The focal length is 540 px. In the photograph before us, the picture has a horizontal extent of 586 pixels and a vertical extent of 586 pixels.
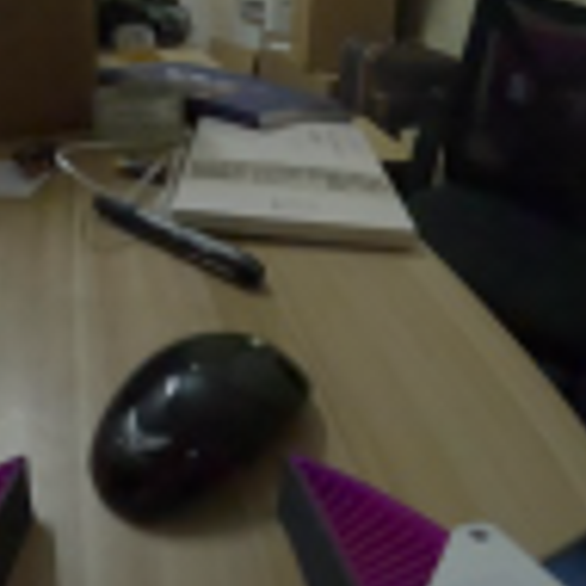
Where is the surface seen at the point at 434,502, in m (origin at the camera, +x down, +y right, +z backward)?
(0.088, 0.066, -0.215)

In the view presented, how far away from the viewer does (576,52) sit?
1099mm

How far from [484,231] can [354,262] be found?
0.809m

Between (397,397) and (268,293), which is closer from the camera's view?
(397,397)

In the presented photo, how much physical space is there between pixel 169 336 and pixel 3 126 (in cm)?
39.4

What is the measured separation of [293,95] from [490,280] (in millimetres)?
505

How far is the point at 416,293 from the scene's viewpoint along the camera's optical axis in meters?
0.349

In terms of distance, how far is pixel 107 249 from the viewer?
1.148 feet

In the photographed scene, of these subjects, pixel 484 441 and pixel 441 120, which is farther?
pixel 441 120

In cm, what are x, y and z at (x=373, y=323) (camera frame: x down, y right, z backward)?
(1.8, 4.8, -31.6)

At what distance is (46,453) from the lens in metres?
0.206

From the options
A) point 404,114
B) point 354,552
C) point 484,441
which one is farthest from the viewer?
point 404,114

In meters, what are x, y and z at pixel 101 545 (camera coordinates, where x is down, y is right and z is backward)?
(0.096, -0.065, -0.176)

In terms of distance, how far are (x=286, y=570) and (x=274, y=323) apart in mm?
150

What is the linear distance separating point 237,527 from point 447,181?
1250mm

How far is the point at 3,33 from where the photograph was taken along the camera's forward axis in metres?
0.455

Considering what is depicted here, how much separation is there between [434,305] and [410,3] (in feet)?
7.362

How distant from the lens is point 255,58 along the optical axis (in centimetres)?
248.6

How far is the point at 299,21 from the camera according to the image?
2.159m

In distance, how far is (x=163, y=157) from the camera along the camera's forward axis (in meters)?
0.490

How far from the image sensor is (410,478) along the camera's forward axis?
225 mm

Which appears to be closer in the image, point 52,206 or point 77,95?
point 52,206

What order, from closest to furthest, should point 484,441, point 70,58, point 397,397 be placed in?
point 484,441 < point 397,397 < point 70,58
